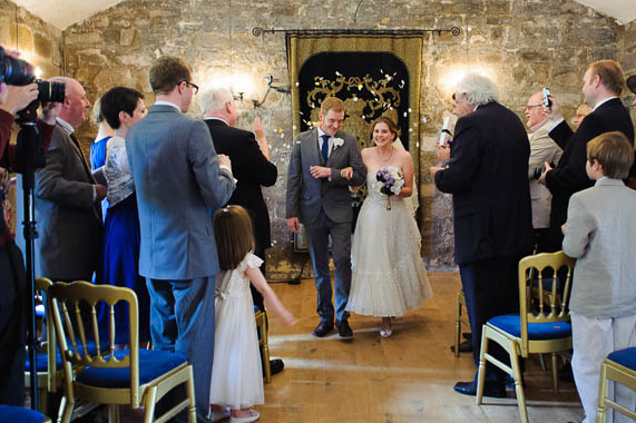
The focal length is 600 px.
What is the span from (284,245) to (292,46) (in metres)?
2.24

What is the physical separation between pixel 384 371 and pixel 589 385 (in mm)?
1386

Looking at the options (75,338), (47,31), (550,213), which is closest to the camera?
(75,338)

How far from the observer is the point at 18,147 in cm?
234

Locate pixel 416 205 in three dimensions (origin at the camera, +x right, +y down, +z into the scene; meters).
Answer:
(0.87, -0.05, 5.28)

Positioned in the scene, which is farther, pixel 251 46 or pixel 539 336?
pixel 251 46

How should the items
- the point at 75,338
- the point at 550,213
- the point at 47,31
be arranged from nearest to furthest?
the point at 75,338
the point at 550,213
the point at 47,31

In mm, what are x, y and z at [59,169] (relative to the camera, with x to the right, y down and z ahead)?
(-1203, -199, 2936)

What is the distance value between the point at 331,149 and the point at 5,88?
114 inches

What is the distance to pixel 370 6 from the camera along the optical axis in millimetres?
6715

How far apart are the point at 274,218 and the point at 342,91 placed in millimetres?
1639

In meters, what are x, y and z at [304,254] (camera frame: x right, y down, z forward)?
(-0.14, 0.48, 6.84)

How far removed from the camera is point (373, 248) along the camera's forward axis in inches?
174

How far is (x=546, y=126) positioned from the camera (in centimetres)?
389

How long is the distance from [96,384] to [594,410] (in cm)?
214

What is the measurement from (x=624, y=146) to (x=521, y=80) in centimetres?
445

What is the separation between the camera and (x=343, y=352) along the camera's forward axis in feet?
13.6

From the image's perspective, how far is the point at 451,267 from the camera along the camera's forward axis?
6956 millimetres

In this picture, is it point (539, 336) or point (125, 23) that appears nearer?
point (539, 336)

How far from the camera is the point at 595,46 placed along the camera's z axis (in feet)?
21.8

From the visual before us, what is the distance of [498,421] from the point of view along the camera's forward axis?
302 centimetres

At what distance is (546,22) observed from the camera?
6.67m

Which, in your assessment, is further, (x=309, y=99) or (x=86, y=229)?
(x=309, y=99)
